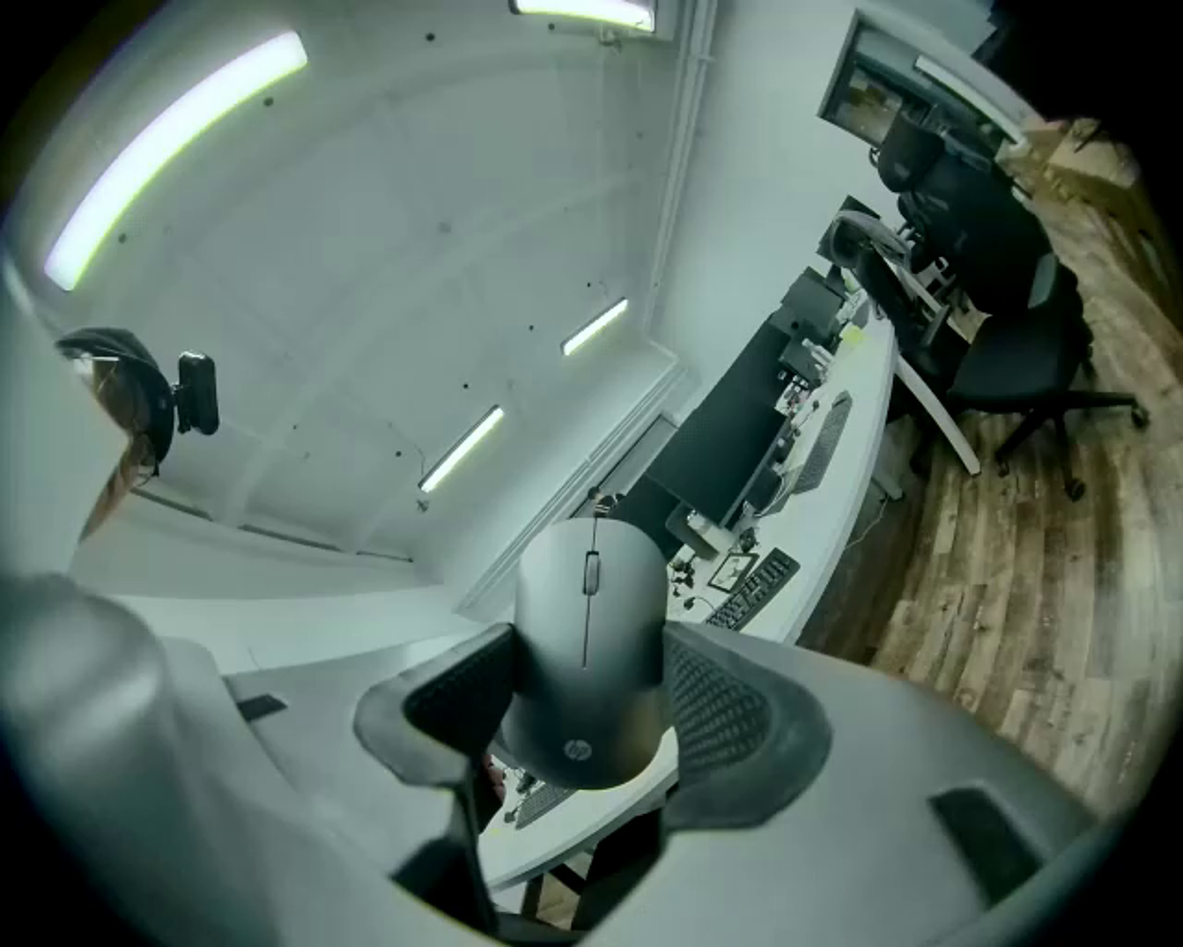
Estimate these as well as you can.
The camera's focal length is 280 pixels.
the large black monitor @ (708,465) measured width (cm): 31.1
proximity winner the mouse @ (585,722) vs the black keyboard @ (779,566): mouse
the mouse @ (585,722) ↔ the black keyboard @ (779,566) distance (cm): 70.2
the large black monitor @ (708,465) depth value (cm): 92.3
